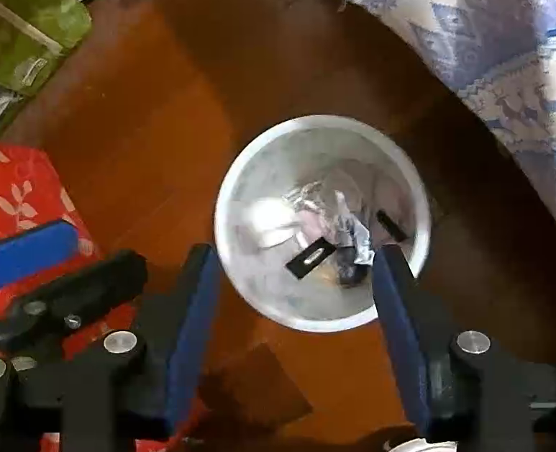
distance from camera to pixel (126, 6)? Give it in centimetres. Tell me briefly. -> The distance between the lens and pixel (126, 6) is 64.9 cm.
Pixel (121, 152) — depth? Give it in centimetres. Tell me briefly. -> In camera coordinates, pixel (121, 152) has a depth of 64.9 cm.
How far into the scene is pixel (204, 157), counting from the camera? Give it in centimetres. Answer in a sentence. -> Relative to the camera, pixel (204, 157) sits at a depth of 60.9 cm.
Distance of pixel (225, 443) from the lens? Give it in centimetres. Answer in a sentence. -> From the viewpoint of this photo, pixel (225, 443) is 60.9 cm away.
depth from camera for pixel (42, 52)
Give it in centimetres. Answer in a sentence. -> The distance from the camera to pixel (42, 52) comes out to 62.9 cm.
